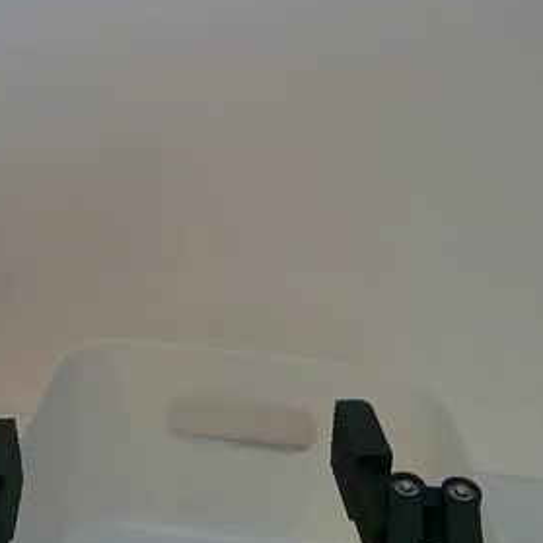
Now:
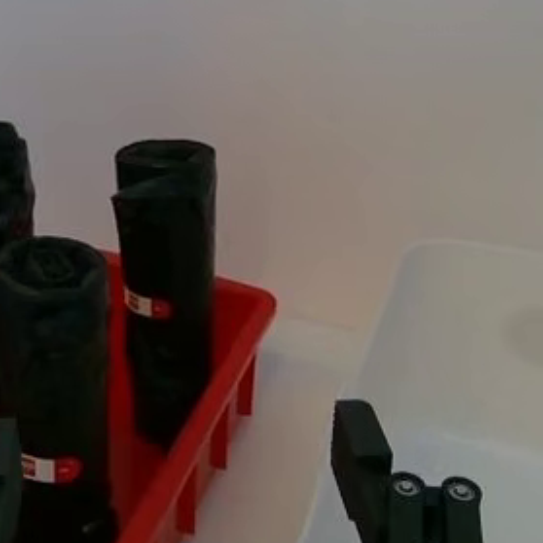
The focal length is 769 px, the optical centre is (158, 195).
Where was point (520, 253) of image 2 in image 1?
[170, 347]
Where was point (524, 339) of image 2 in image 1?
[183, 425]
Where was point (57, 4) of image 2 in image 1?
out of view
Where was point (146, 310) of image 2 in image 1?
out of view
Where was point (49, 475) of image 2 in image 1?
out of view
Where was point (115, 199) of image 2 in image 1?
out of view
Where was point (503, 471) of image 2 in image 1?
out of view
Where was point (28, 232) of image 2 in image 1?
out of view
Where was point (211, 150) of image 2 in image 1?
out of view
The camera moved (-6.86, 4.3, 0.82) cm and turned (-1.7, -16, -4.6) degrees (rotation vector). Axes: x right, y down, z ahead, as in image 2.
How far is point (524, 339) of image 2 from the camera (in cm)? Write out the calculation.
Match in image 1: (183, 425)
Lens distortion: small
Without the rotation = (183, 425) rotated by (1.7, 16, 4.6) degrees = (385, 420)
Shift in x = 385 - 524 = -139 px
Pixels from centre = 385 - 158 = 227 px
Depth = (focal length * move right - pixels from centre * move ahead) / shift = (769 * (-6.86) - 227 * 0.82) / (-139) = (-5275.34 - 186.14) / (-139) = -5461.48 / (-139) = 39.3 cm
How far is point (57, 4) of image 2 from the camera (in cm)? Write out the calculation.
Match in image 1: out of view, so can't triangulate
Depth ~ 51.8 cm
